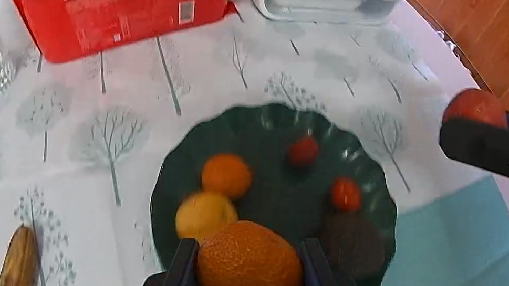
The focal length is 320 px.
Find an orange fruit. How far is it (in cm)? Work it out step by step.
Pixel: (226, 175)
Edge pixels: (202, 167), (250, 183)
Size in pixels = sqrt((250 - 202)^2 + (183 - 167)^2) = 51 px
Physical size ≈ 4.7 cm
Distance from the camera = focal length * physical size / size in pixels = 320 * 4.7 / 51 = 29.5 cm
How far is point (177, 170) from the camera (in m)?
0.31
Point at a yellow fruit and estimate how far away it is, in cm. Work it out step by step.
Pixel: (205, 214)
Edge pixels: (175, 229), (229, 199)
Size in pixels = sqrt((229 - 175)^2 + (229 - 199)^2) = 62 px
Physical size ≈ 5.3 cm
Distance from the camera = focal length * physical size / size in pixels = 320 * 5.3 / 62 = 27.4 cm
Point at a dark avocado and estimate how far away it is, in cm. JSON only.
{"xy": [353, 245], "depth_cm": 25.9}
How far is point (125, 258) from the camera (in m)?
0.29
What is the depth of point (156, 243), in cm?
27.3
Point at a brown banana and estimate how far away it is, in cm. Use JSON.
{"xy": [10, 284], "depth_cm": 22.9}
